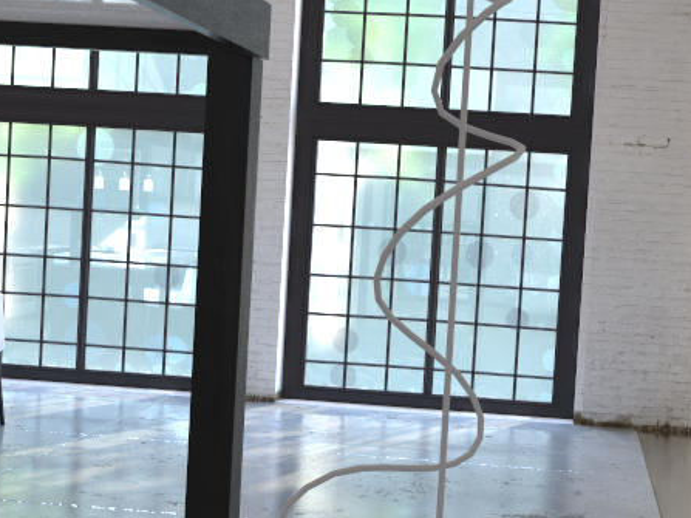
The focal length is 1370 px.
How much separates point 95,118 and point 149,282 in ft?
4.79

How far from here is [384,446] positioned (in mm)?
9641

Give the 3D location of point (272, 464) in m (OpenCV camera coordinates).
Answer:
(-0.46, 1.31, 8.80)

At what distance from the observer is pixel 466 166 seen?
37.5 ft

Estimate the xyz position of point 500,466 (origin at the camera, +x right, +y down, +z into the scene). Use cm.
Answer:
(103, 139, 910)

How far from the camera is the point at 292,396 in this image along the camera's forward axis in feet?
38.3

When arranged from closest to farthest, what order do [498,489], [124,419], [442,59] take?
[442,59], [498,489], [124,419]

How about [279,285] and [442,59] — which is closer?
[442,59]

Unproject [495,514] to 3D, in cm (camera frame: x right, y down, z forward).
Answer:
(85, 144, 766)

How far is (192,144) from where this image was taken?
1180cm

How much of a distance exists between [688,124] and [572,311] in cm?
180

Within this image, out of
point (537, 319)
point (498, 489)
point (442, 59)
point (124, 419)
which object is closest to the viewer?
point (442, 59)

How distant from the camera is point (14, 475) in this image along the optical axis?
321 inches

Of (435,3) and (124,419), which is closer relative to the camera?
(124,419)

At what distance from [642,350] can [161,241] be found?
4167 mm

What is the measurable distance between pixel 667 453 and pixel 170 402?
3969mm

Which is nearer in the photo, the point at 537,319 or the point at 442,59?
the point at 442,59

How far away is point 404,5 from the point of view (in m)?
11.5

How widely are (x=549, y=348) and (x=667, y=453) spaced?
1.78 metres

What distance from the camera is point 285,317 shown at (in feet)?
38.2

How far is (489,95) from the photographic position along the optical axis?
11.4m

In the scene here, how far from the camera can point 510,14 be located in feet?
37.1

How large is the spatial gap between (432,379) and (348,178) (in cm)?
183
